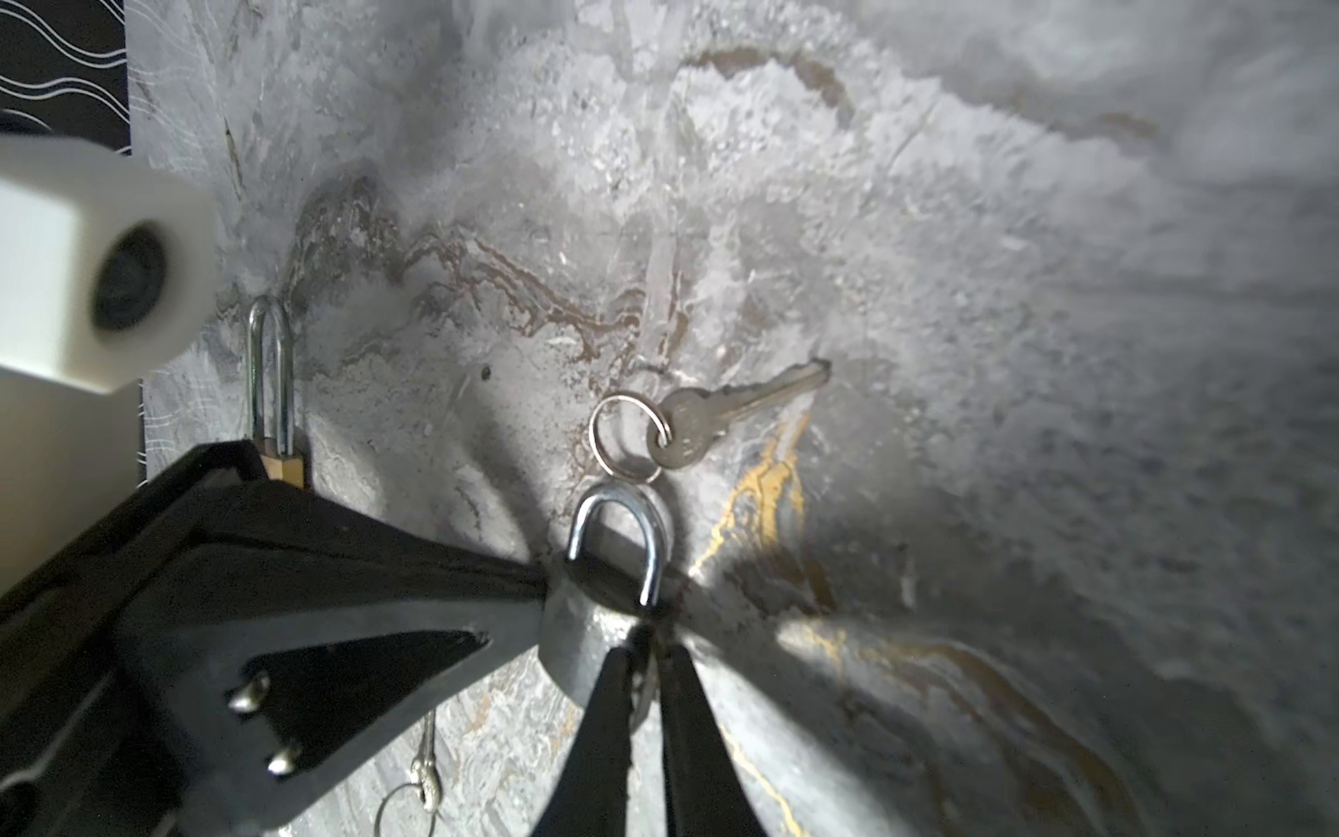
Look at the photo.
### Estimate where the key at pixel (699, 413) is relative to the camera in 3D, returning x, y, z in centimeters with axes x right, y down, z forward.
1.2, 0.2, 10.1

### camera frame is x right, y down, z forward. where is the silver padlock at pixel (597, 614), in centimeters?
-1.1, 4.5, 10.7

